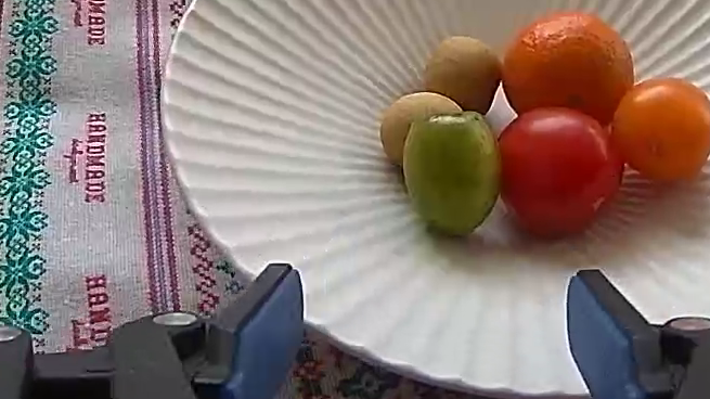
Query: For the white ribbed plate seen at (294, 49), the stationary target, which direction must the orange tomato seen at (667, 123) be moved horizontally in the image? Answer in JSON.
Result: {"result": "left"}
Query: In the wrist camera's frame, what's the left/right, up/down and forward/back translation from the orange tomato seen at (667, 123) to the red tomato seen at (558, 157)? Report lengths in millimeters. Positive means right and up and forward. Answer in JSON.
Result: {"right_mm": -33, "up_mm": -9, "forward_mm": -6}
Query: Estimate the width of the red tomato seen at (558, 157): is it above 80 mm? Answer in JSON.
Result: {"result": false}
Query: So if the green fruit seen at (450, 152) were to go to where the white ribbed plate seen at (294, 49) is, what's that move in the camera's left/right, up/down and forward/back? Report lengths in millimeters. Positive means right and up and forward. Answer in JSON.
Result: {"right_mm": -49, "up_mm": 30, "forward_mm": 40}
